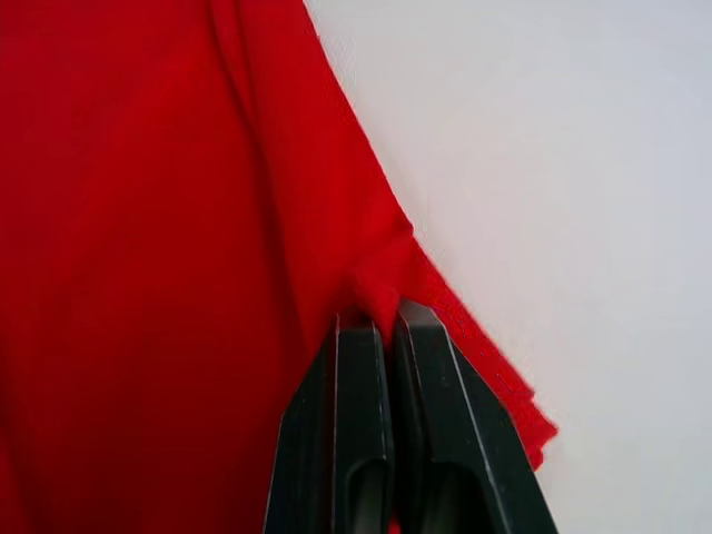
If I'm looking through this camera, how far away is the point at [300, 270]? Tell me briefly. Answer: The depth is 4.3 inches.
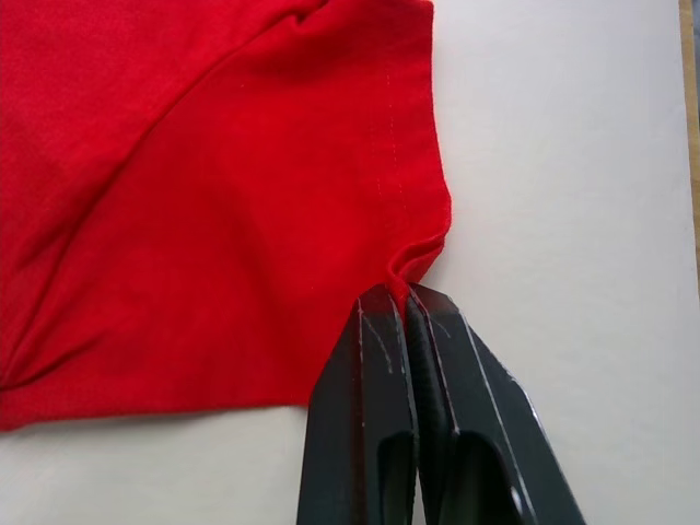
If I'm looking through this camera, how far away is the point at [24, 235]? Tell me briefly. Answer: The depth is 4.0 inches.
